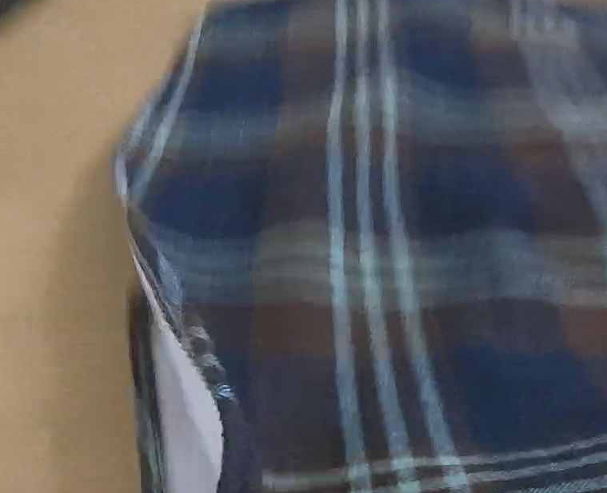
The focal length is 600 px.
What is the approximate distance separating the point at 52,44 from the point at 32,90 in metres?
0.07

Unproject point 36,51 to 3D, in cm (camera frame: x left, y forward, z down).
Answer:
(19.8, 41.6, -16.1)

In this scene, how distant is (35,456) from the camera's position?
0.677 feet

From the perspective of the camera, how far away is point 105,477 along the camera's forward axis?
201 millimetres

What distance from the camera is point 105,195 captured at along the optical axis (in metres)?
0.30

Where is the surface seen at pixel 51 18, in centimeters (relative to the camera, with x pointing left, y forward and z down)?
(20.3, 45.4, -20.5)

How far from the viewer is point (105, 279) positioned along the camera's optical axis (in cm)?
26.2

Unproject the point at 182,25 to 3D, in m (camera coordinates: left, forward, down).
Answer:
(0.084, 0.420, -0.168)

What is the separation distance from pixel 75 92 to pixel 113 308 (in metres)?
0.19

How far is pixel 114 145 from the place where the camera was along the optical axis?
327 mm

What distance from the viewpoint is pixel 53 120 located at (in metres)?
0.35

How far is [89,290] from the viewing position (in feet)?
0.85

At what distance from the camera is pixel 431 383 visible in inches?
7.51

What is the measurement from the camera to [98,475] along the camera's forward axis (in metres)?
0.20

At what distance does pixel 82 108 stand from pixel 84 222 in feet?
0.35

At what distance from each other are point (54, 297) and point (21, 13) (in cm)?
35.0
